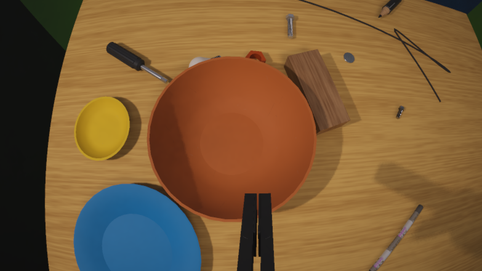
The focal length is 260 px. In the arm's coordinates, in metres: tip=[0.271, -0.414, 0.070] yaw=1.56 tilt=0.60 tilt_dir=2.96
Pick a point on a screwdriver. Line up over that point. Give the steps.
Screwdriver: at (132, 60)
Spot straight below the gripper: (245, 201)
Offset right in the picture ≈ -0.161 m
Offset up in the picture ≈ 0.183 m
Picture right, in the arm's axes = (cos(yaw), sin(yaw)) = (cos(1.56), sin(1.56)) = (0.011, 1.000)
Picture up, in the arm's axes = (-sin(yaw), cos(yaw)) = (-1.000, 0.011)
Move = offset right × picture right + offset up × picture up = -0.161 × (0.011, 1.000) + 0.183 × (-1.000, 0.011) = (-0.185, -0.159) m
Target = tip + move = (0.271, -0.414) + (-0.185, -0.159) = (0.086, -0.573) m
Length of the move = √((-0.185)² + (-0.159)²) = 0.244 m
Already lined up (within 0.02 m)? 0.244 ≥ 0.02, so no
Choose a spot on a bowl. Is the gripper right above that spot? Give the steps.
Bowl: at (231, 137)
Spot straight below the gripper: (245, 201)
Offset right in the picture ≈ -0.017 m
Offset up in the picture ≈ 0.080 m
Picture right, in the arm's axes = (cos(yaw), sin(yaw)) = (cos(1.56), sin(1.56)) = (0.011, 1.000)
Picture up, in the arm's axes = (-sin(yaw), cos(yaw)) = (-1.000, 0.011)
Move = offset right × picture right + offset up × picture up = -0.017 × (0.011, 1.000) + 0.080 × (-1.000, 0.011) = (-0.080, -0.016) m
Target = tip + move = (0.271, -0.414) + (-0.080, -0.016) = (0.191, -0.430) m
Length of the move = √((-0.080)² + (-0.016)²) = 0.082 m
Lined up (within 0.02 m)? 0.082 ≥ 0.02, so no
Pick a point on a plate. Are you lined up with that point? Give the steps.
Plate: at (135, 234)
Spot straight below the gripper: (245, 201)
Offset right in the picture ≈ -0.138 m
Offset up in the picture ≈ -0.049 m
Picture right, in the arm's axes = (cos(yaw), sin(yaw)) = (cos(1.56), sin(1.56)) = (0.011, 1.000)
Picture up, in the arm's axes = (-sin(yaw), cos(yaw)) = (-1.000, 0.011)
Move = offset right × picture right + offset up × picture up = -0.138 × (0.011, 1.000) + (-0.049) × (-1.000, 0.011) = (0.047, -0.139) m
Target = tip + move = (0.271, -0.414) + (0.047, -0.139) = (0.318, -0.553) m
Length of the move = √(0.047² + (-0.139)²) = 0.147 m
Lined up (within 0.02 m)? 0.147 ≥ 0.02, so no
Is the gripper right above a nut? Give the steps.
Nut: at (256, 55)
Spot straight below the gripper: (245, 201)
Offset right in the picture ≈ 0.015 m
Offset up in the picture ≈ 0.197 m
Picture right, in the arm's axes = (cos(yaw), sin(yaw)) = (cos(1.56), sin(1.56)) = (0.011, 1.000)
Picture up, in the arm's axes = (-sin(yaw), cos(yaw)) = (-1.000, 0.011)
Move = offset right × picture right + offset up × picture up = 0.015 × (0.011, 1.000) + 0.197 × (-1.000, 0.011) = (-0.197, 0.017) m
Target = tip + move = (0.271, -0.414) + (-0.197, 0.017) = (0.074, -0.397) m
Length of the move = √((-0.197)² + 0.017²) = 0.198 m
Lined up (within 0.02 m)? 0.198 ≥ 0.02, so no
